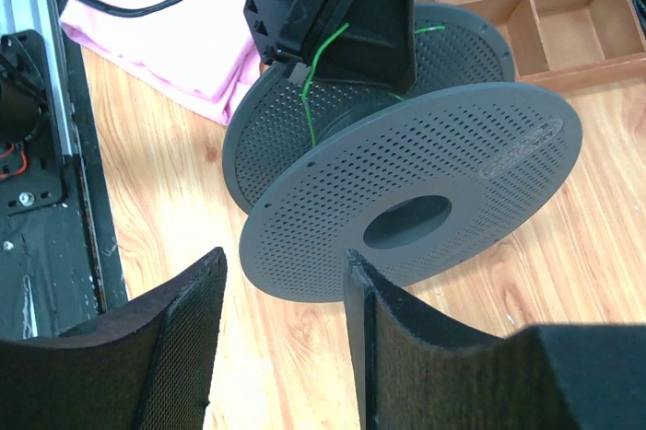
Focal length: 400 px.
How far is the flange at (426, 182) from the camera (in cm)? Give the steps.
True size ≈ 18.2 cm
Edge pixels: (245, 273), (573, 109)
Size in pixels = √((573 - 245)² + (273 - 109)²) = 367 px
Depth = focal length × true size / size in pixels = 400 × 18.2 / 367 = 19.8 cm
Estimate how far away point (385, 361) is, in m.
0.075
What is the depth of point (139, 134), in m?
0.418
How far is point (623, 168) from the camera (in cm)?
38.3
